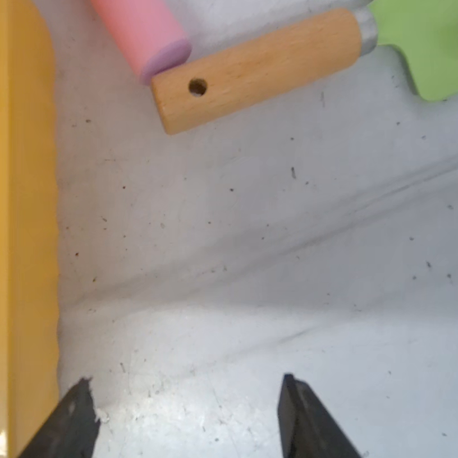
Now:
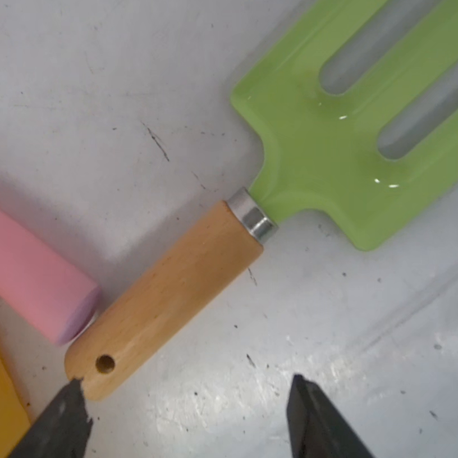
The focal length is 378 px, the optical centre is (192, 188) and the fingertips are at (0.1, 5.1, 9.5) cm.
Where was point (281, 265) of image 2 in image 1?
[350, 98]
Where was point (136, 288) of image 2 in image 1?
[240, 46]
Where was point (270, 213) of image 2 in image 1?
[377, 31]
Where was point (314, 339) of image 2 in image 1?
[354, 171]
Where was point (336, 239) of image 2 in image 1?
[401, 92]
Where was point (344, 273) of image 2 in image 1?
[398, 122]
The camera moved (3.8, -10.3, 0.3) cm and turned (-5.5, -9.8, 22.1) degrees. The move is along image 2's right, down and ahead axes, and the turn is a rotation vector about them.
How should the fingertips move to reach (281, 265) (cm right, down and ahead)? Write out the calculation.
Match in image 1: (350, 98)
Lens distortion: small
Corrected for the turn = (350, 98) rotated by (5.5, 9.8, -22.1) degrees = (378, -24)
Disparity in y = -24 - 265 = -289 px
Pixels from centre = -24 - 188 = -212 px
Depth = (focal length × move down - pixels from centre × move ahead) / disparity = (378 × (-10.3) - (-212) × 0.3) / (-289) = (-3893.4 - (-63.6)) / (-289) = -3829.8 / (-289) = 13.3 cm
Right of the camera ≈ 3.1 cm
Down from the camera ≈ 2.5 cm
Offset = (right, down, depth) - fingertips = (3.1, 2.5, 13.3) - (0.1, 5.1, 9.5) = (3.0, -2.6, 3.8) cm
Would the fingertips close on that exact spot? no
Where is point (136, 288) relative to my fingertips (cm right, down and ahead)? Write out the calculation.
Match in image 1: (240, 46)
Lens distortion: small
Corrected for the turn = (240, 46) rotated by (5.5, 9.8, -22.1) degrees = (240, -22)
Disparity in y = -22 - 288 = -310 px
Pixels from centre = -22 - 188 = -210 px
Depth = (focal length × move down - pixels from centre × move ahead) / disparity = (378 × (-10.3) - (-210) × 0.3) / (-310) = (-3893.4 - (-63)) / (-310) = -3830.4 / (-310) = 12.4 cm
Right of the camera ≈ -1.8 cm
Down from the camera ≈ 3.1 cm
Offset = (right, down, depth) - fingertips = (-1.8, 3.1, 12.4) - (0.1, 5.1, 9.5) = (-1.9, -2.0, 2.9) cm
Would the fingertips close on that exact spot? no
